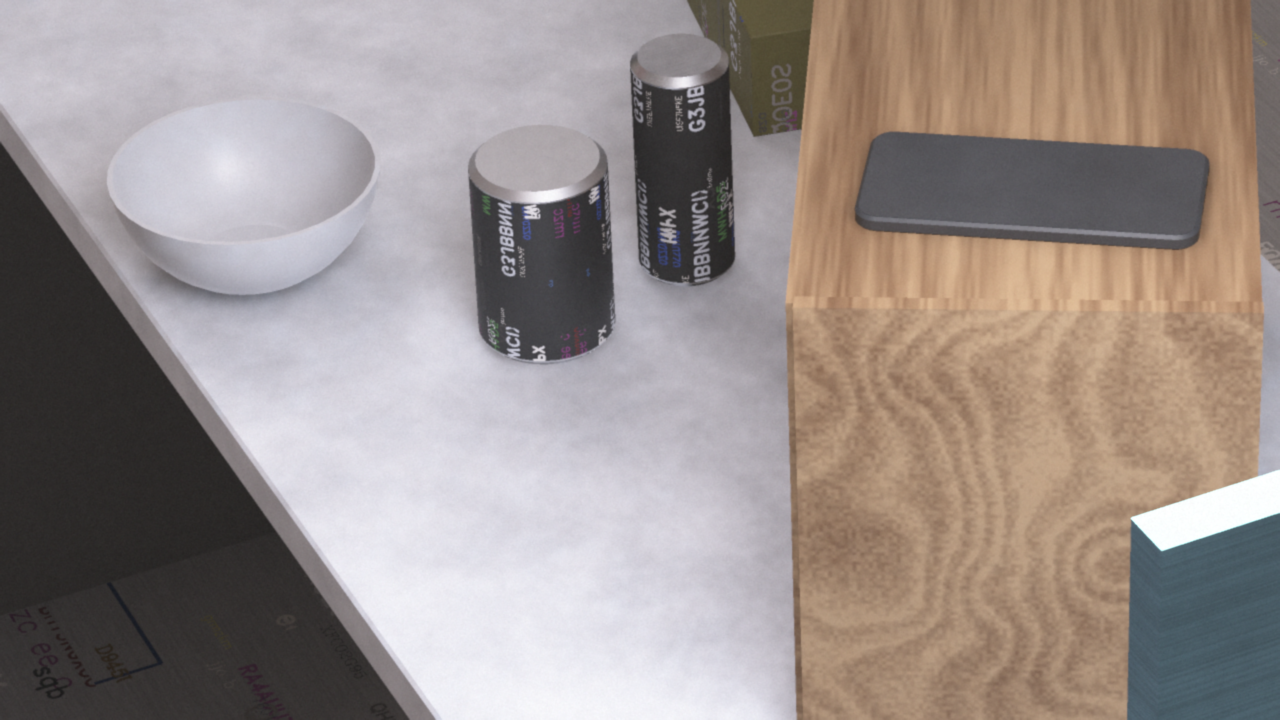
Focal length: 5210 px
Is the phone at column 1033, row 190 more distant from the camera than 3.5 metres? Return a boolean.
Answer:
false
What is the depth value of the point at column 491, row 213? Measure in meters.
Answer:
2.74 metres
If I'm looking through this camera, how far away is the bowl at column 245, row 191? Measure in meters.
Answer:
2.92 metres
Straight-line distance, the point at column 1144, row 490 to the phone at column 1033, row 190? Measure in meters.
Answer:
0.15 metres
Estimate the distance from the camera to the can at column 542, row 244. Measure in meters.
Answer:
2.74 metres
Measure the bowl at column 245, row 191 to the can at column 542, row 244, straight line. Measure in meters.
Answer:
0.25 metres
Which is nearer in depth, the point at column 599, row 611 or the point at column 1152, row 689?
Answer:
the point at column 1152, row 689
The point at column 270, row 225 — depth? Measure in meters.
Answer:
2.91 metres
